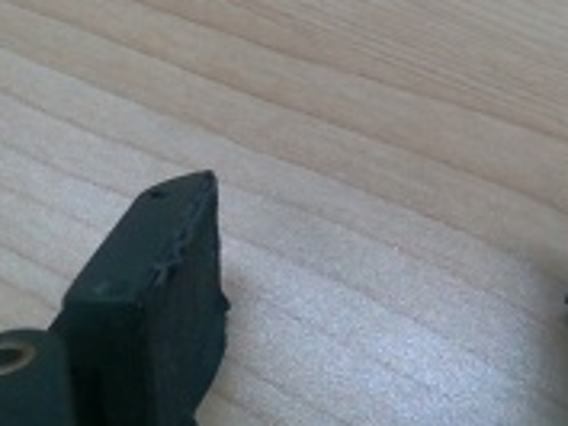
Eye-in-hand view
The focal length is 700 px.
Out of the point at (213,24) and the point at (367,347), which is closer in?
The point at (367,347)
For this image, determine the depth of the point at (450,257).
11.1 centimetres
How far are the point at (242,72) and the point at (450,257) from each other?
5.3 centimetres
For this image, determine the depth of the point at (322,257).
11.3 centimetres
How much more distant from the viewpoint is the point at (242,72) than the point at (213,229)?
4.4 centimetres
How far off is the point at (49,270) from whoever took this picture?
11.6 centimetres
Based on this photo, what's the distance between the point at (49,270) and the point at (322,257)?
4.4 centimetres
